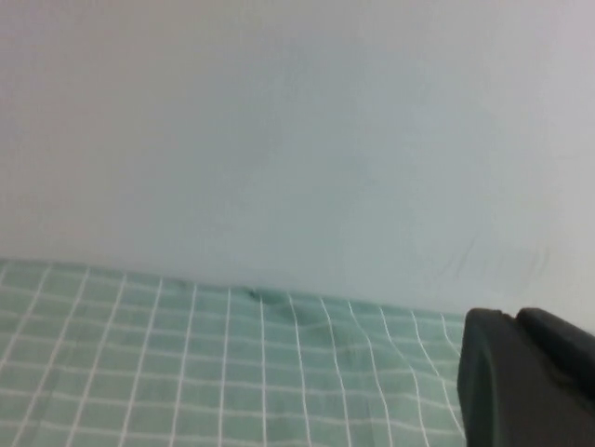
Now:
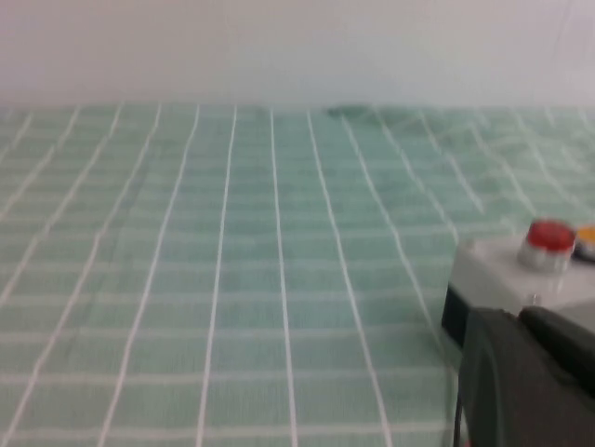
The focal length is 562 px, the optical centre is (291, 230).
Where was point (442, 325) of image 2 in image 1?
out of view
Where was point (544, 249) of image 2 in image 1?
out of view
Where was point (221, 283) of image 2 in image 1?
out of view
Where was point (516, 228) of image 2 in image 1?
out of view
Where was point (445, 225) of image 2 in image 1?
out of view
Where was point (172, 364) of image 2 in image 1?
out of view
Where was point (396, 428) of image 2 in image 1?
out of view
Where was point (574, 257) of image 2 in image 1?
out of view
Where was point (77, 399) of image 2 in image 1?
out of view
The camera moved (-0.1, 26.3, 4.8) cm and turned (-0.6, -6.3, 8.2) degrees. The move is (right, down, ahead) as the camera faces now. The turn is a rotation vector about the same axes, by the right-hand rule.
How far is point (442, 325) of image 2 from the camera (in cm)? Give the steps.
Match in image 1: out of view, so can't triangulate
Estimated depth ≈ 36.9 cm
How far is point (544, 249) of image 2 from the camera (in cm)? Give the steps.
Match in image 1: out of view, so can't triangulate
Estimated depth ≈ 30.7 cm
